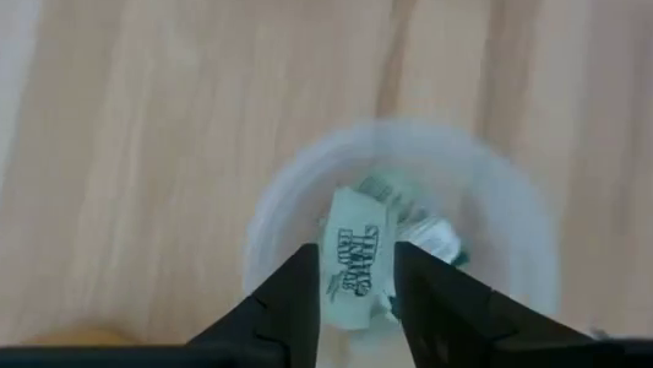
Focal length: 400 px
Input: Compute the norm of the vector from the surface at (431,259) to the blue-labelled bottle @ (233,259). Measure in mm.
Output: can't see any blue-labelled bottle
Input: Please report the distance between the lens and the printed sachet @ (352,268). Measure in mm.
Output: approx. 159 mm
